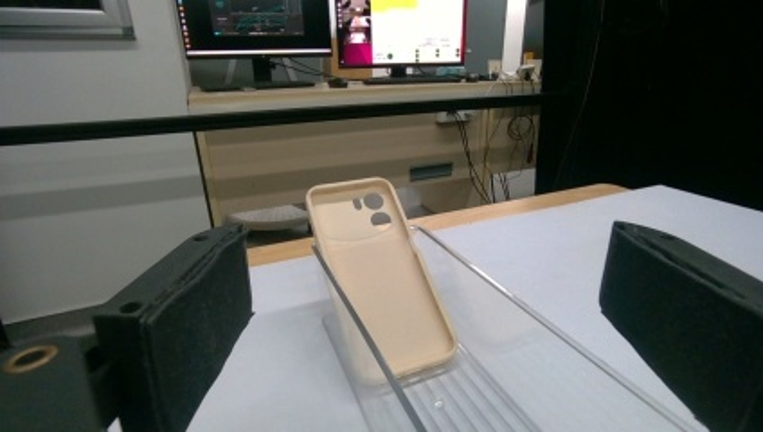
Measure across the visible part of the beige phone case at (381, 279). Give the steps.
Real size ≈ 16.9 cm
Endpoints: (340, 182), (419, 370)
Apparent size = √((419 - 340)² + (370 - 182)²) = 204 px
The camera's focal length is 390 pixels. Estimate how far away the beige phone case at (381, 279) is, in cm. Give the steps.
Distance = focal length × real size / apparent size = 390 × 16.9 / 204 = 32.3 cm
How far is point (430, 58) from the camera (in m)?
1.884
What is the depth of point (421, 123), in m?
1.621
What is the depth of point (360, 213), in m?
0.346
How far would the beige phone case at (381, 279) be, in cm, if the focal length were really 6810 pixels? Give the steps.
Distance = focal length × real size / apparent size = 6810 × 16.9 / 204 = 564.2 cm
